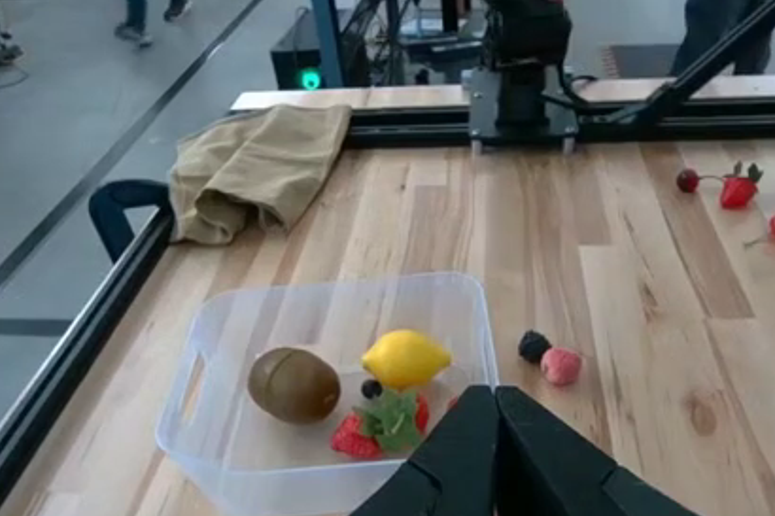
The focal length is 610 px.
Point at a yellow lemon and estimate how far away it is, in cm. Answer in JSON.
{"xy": [407, 356], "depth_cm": 42.9}
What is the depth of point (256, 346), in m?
0.48
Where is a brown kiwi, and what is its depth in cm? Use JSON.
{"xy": [293, 378], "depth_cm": 41.8}
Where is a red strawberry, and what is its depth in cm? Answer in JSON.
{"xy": [352, 441], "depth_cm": 41.2}
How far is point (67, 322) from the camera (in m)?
1.86
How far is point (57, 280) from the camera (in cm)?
200.8
